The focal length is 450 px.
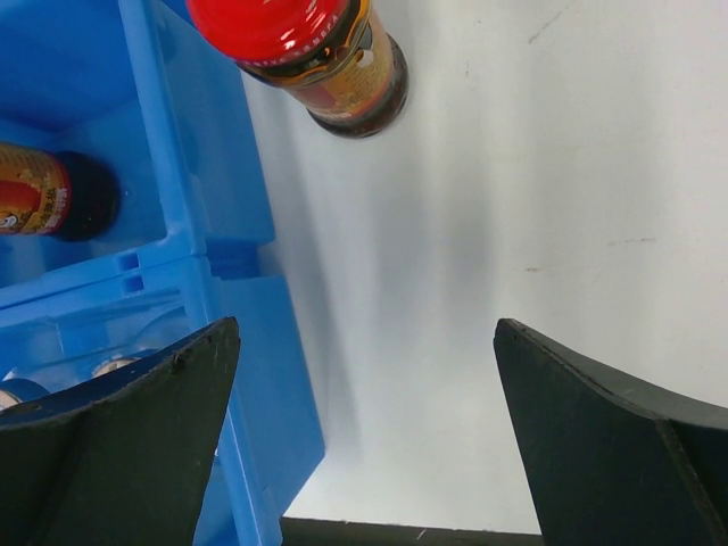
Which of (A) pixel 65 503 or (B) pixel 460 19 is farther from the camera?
(B) pixel 460 19

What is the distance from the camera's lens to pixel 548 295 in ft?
0.86

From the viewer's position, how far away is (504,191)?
265mm

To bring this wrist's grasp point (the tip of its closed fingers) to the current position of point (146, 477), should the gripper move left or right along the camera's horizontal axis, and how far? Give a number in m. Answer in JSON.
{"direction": "left", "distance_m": 0.044}

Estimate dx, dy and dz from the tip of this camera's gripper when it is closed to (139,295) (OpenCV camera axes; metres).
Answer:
(-0.106, -0.008, 0.056)

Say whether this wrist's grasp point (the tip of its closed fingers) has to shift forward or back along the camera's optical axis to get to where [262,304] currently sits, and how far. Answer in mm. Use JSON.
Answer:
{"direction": "forward", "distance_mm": 113}

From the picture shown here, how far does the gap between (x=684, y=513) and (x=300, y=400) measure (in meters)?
0.24

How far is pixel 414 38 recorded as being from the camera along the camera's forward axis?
0.897 ft

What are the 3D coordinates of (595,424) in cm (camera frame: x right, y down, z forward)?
(4.2, 2.8, 8.3)

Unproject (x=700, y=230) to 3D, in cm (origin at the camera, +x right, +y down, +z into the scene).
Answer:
(18.0, -2.5, 23.9)

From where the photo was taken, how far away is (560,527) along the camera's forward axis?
9.9 cm

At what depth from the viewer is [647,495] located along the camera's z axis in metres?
0.07

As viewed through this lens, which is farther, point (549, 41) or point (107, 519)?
point (549, 41)

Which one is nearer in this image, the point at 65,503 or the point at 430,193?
the point at 65,503

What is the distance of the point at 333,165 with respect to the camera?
29.1 centimetres

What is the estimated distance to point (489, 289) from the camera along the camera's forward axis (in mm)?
270

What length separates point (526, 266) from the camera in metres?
0.26

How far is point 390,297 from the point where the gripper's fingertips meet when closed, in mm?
138

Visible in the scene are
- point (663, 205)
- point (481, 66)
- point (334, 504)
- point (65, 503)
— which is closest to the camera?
point (65, 503)

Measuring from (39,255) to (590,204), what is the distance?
40.6cm

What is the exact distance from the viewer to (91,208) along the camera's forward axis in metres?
0.31

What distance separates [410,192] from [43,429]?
0.789 ft

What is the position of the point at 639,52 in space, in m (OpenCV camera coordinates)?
(0.149, -0.123, 0.242)

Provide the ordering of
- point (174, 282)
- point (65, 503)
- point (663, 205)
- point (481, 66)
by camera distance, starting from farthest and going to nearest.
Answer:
point (481, 66)
point (663, 205)
point (174, 282)
point (65, 503)

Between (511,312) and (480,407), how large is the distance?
2.47 inches

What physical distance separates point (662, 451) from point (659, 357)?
221 mm

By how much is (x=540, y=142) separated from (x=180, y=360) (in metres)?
0.23
